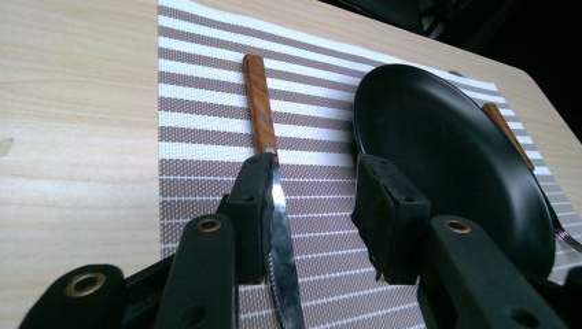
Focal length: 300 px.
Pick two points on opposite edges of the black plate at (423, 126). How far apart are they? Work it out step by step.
Real span ≈ 20.9 cm
Edge pixels: (363, 80), (554, 245)
Apparent span = √((554 − 363)² + (245 − 80)²) = 252 px
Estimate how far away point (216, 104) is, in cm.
20.5
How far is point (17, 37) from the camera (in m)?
0.170
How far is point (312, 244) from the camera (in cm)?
18.3
